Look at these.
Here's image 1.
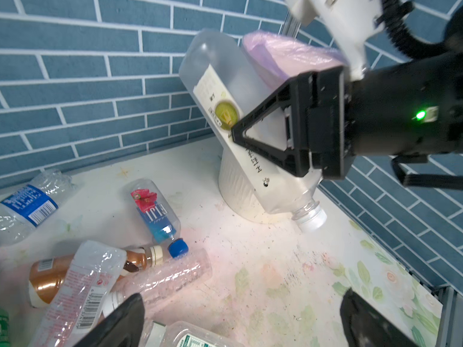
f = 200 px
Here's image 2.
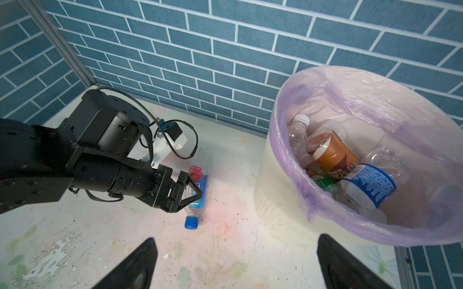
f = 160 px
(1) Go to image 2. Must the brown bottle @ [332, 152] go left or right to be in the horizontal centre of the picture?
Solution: left
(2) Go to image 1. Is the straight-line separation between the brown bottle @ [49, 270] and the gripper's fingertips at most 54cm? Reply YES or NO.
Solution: YES
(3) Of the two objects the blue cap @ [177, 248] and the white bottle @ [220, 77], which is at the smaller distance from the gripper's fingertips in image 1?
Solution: the white bottle
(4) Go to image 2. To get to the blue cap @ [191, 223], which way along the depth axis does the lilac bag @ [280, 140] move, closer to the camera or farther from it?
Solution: farther
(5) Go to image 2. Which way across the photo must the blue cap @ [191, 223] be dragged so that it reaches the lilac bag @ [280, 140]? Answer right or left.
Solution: right
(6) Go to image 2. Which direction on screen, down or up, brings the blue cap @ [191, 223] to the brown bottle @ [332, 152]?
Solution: up
